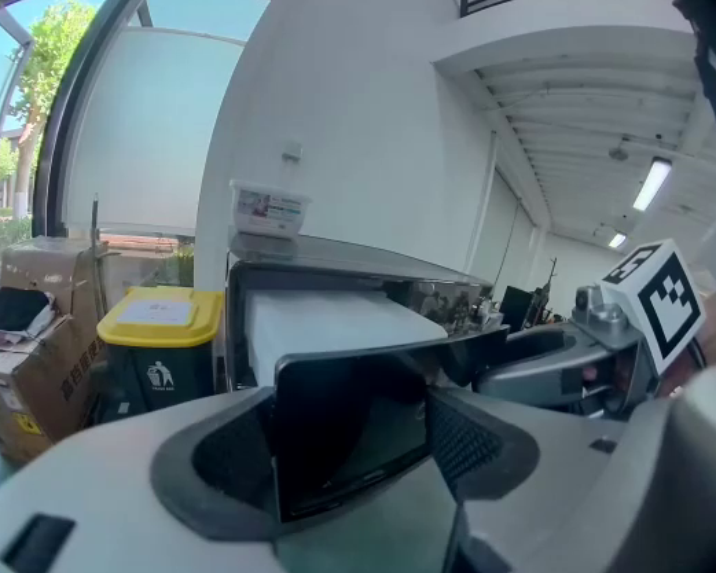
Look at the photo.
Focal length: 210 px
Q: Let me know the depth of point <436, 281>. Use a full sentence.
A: Point <436, 281> appears at a camera distance of 288 millimetres.
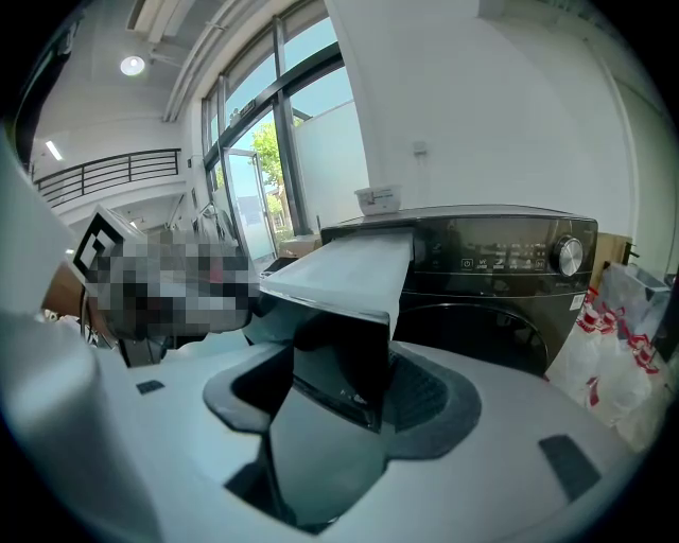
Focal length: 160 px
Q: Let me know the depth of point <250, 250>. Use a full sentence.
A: Point <250, 250> appears at a camera distance of 2790 millimetres.
